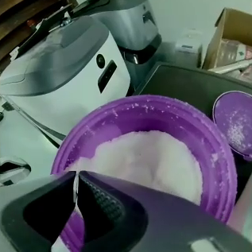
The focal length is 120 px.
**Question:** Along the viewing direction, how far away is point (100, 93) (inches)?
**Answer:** 17.0 in

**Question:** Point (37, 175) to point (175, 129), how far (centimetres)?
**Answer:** 164.1 cm

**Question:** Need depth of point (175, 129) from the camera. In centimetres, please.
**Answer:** 14.8 cm

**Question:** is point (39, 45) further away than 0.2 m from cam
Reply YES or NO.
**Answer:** YES

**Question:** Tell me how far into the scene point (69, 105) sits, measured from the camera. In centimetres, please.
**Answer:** 34.6 cm

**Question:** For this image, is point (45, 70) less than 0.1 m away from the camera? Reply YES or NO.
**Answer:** NO

